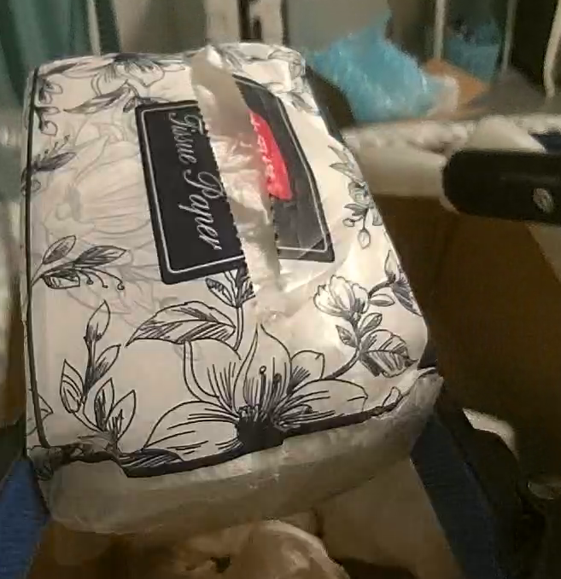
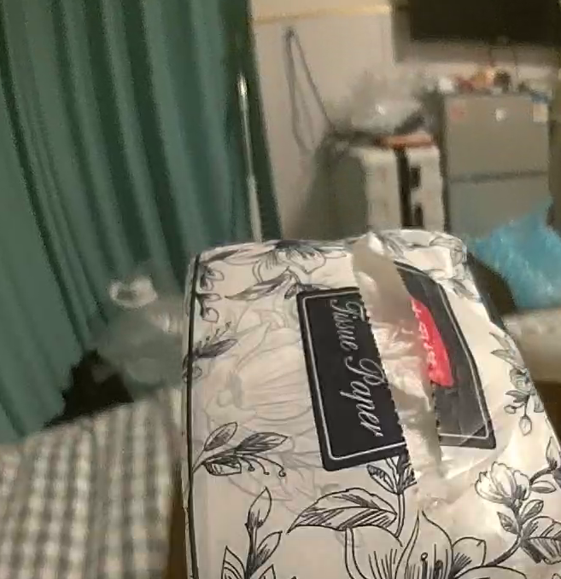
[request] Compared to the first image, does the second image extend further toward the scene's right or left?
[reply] left
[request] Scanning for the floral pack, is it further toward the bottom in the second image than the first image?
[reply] yes
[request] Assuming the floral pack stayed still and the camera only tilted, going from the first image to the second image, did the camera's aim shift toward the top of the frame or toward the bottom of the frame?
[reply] toward the top of the frame
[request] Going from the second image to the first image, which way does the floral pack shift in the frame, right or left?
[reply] left
